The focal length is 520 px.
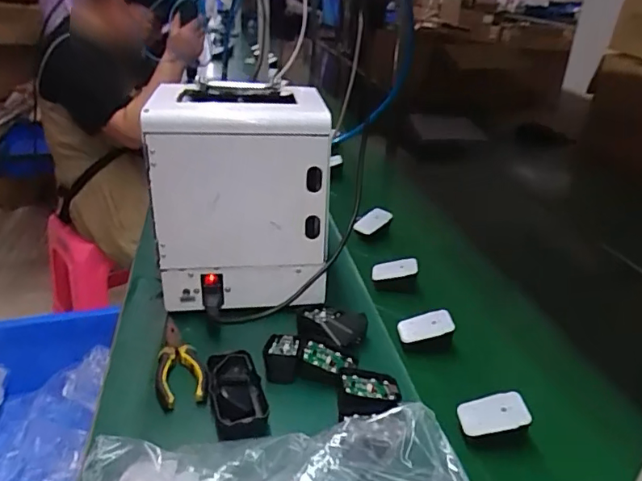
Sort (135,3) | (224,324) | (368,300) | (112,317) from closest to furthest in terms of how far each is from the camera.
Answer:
(224,324) → (368,300) → (112,317) → (135,3)

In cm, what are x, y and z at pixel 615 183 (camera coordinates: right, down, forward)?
(92.7, -17.9, 160.4)

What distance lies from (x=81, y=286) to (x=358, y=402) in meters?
1.288

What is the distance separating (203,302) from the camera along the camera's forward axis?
690 millimetres

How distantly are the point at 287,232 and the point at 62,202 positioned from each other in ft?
3.494

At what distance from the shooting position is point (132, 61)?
4.628 ft

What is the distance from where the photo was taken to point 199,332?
687mm

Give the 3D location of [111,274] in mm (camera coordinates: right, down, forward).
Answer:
(-617, 102, 1587)

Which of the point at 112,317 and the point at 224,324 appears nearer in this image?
the point at 224,324

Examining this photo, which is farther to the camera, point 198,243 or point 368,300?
point 368,300

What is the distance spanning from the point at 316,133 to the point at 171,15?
0.853 m

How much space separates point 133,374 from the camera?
680 mm

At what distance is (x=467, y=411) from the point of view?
551mm

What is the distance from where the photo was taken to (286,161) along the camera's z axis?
618 millimetres

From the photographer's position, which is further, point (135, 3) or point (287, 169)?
point (135, 3)

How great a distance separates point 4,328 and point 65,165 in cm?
52.9

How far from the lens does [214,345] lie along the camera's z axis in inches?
26.64

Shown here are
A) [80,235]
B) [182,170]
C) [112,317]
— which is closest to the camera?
[182,170]

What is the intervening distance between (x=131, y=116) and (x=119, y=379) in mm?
715

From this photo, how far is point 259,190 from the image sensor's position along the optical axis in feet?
2.073

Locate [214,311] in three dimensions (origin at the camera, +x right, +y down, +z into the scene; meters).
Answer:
(-0.138, 0.093, 0.691)

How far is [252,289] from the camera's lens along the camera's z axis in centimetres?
69.4

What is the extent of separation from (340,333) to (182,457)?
0.765 ft
